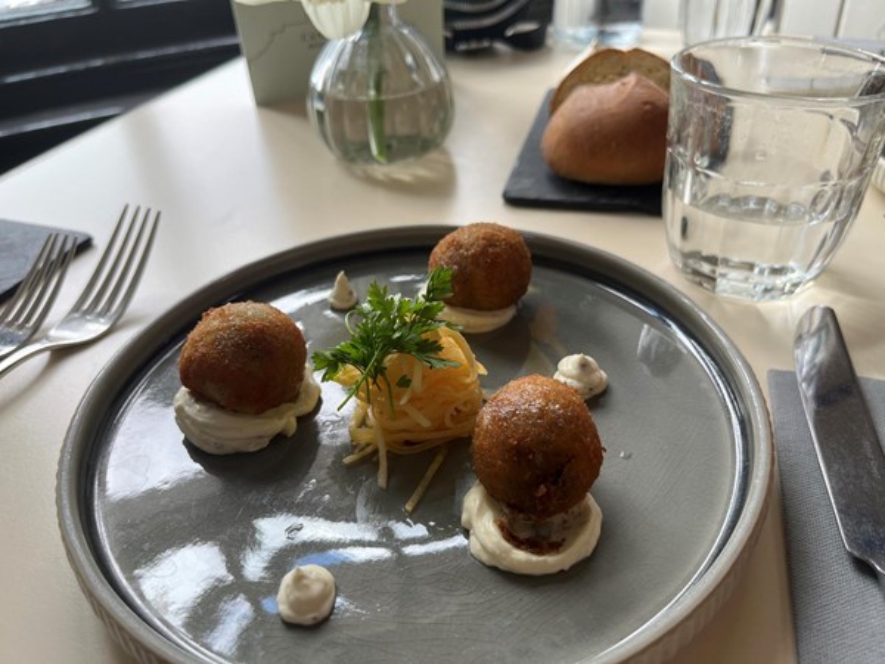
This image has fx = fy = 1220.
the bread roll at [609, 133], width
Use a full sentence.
The real width of the bread roll at [609, 133] is roughly 63 millimetres.
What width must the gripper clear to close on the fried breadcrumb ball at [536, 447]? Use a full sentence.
Side to side, the width of the fried breadcrumb ball at [536, 447] is about 39 millimetres.
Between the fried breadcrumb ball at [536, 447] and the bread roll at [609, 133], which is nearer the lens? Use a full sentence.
Comparing the bread roll at [609, 133] and the fried breadcrumb ball at [536, 447], the smaller distance from the camera belongs to the fried breadcrumb ball.
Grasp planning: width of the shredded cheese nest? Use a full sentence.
The real width of the shredded cheese nest is roughly 43 millimetres.
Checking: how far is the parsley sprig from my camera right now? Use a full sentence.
In camera coordinates, the parsley sprig has a depth of 415 millimetres.
